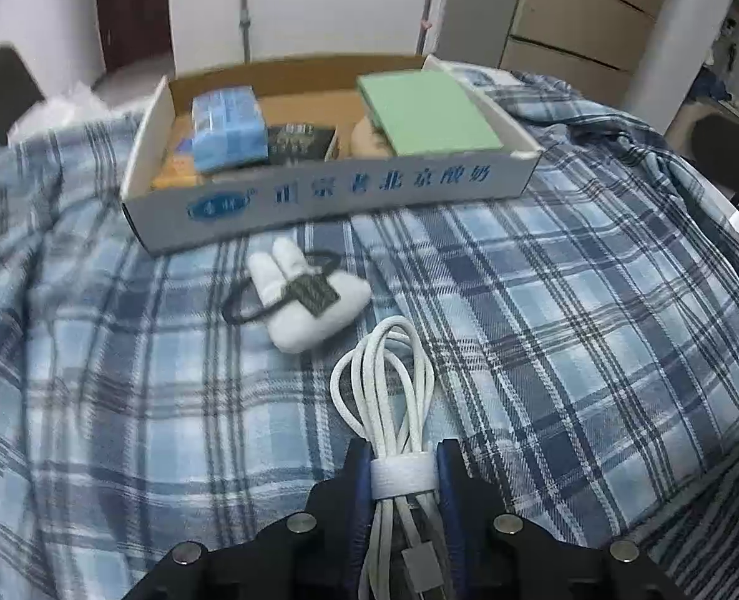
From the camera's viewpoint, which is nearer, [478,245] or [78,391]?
[78,391]

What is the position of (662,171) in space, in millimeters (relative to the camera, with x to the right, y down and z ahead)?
(268, -133, 269)

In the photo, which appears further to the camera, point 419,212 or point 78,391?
point 419,212

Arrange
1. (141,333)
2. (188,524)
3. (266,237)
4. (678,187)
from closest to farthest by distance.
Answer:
(188,524) → (141,333) → (266,237) → (678,187)

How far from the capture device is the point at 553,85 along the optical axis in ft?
1.396

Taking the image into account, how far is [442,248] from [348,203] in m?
0.056

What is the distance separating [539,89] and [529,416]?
1.152 feet

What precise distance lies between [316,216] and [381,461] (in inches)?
5.53

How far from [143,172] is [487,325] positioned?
204 millimetres

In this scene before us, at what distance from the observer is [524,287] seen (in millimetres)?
191

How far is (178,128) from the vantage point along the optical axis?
0.265m

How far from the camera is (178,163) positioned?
20.1 cm

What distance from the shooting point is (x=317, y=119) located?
280 millimetres

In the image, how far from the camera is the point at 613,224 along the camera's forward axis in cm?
24.1

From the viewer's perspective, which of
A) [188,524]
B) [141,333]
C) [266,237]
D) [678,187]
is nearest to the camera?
[188,524]

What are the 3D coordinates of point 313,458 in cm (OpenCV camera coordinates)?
(-2.1, 5.6, 12.8)

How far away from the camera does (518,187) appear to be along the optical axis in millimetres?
234

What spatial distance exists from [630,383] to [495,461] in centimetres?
9.4

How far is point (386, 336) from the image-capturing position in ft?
0.459

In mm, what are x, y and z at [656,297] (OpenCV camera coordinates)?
(185, -8, 199)

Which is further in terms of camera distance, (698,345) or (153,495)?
(698,345)

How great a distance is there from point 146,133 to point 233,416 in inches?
7.33

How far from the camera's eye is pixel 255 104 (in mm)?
209
